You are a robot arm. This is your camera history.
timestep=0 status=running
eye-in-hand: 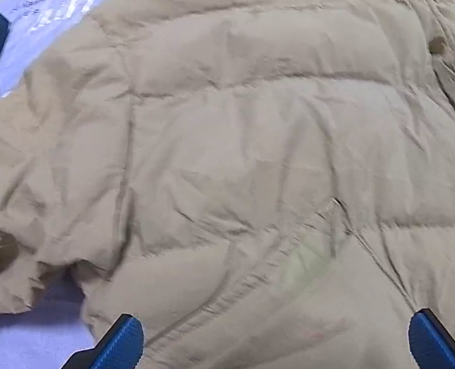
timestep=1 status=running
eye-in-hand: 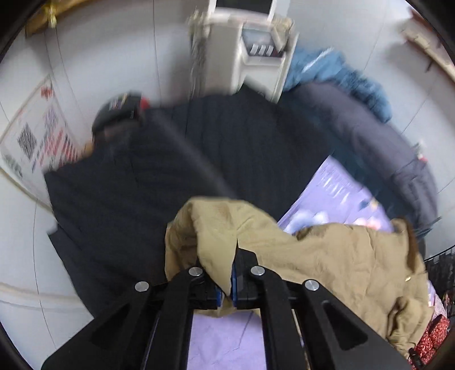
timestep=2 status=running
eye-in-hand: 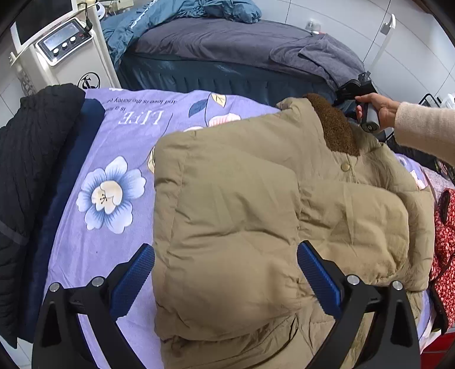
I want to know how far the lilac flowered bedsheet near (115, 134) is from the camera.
Approximately 302 mm
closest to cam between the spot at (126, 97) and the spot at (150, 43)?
The spot at (126, 97)
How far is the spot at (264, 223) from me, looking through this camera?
Approximately 173 mm
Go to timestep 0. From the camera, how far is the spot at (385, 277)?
Approximately 171 mm
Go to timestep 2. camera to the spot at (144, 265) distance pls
Approximately 90 mm
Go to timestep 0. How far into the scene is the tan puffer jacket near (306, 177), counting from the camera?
Approximately 190 mm
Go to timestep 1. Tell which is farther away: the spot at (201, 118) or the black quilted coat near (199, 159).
The spot at (201, 118)
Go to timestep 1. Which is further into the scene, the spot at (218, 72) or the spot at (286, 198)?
The spot at (218, 72)
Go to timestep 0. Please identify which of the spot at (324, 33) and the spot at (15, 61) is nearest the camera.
The spot at (324, 33)
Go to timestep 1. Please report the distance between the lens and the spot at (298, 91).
Approximately 898 mm
